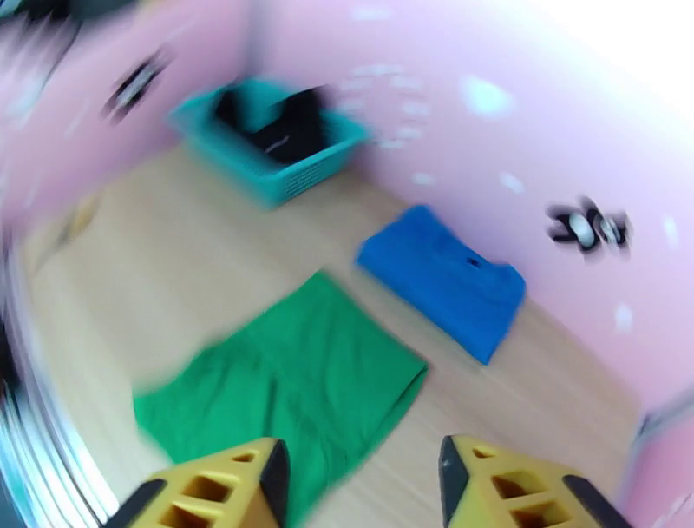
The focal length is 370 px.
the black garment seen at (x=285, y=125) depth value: 70 centimeters
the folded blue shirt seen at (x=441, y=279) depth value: 55 centimeters
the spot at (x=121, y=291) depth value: 46 centimeters
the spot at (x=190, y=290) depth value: 49 centimeters
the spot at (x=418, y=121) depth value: 59 centimeters
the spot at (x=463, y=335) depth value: 50 centimeters
